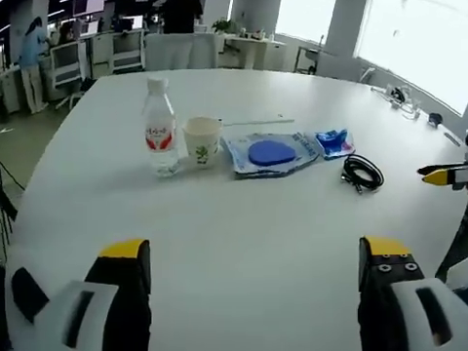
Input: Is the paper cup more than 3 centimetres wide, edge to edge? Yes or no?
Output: Yes
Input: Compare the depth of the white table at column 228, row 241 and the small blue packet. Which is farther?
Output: small blue packet
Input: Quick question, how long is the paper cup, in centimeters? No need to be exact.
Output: 9
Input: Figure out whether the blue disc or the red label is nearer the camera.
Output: red label
